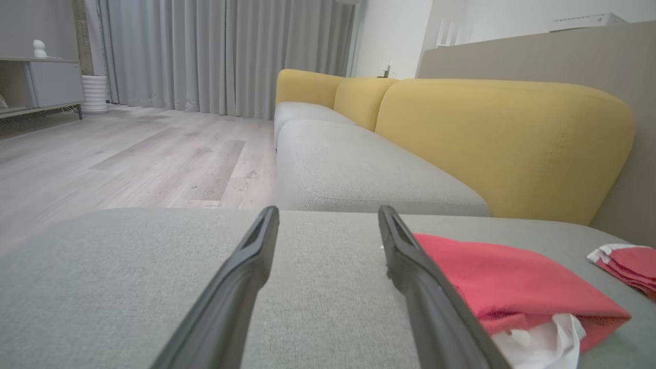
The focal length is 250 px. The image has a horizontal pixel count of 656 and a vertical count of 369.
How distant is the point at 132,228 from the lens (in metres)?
0.31

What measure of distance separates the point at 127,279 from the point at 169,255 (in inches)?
1.70

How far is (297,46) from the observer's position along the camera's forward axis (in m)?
3.15

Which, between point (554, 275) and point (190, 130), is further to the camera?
point (190, 130)

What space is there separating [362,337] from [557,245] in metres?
0.40

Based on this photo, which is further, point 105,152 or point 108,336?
point 105,152

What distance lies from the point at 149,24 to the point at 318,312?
3802 millimetres

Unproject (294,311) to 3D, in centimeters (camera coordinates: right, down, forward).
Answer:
(-2.8, 10.1, 21.6)

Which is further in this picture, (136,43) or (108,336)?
(136,43)

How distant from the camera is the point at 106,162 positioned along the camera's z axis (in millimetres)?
1368

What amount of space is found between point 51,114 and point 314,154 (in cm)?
281.8

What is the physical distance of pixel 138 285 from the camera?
0.22m

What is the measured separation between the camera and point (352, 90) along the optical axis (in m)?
2.07

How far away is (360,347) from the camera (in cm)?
19.3

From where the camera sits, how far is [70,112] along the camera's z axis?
2.27 meters

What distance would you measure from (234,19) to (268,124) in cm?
127.5

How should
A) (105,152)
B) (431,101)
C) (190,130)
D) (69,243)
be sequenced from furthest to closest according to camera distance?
(190,130), (105,152), (431,101), (69,243)

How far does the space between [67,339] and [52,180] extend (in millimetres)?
1432

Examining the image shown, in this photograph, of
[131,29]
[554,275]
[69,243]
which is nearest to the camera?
[554,275]

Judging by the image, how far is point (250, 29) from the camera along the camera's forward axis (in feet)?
9.73

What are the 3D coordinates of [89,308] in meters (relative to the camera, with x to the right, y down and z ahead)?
(-0.194, 0.093, 0.195)

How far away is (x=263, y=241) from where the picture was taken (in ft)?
0.27

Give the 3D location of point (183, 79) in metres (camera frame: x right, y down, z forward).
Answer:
(-1.763, -1.428, 3.022)
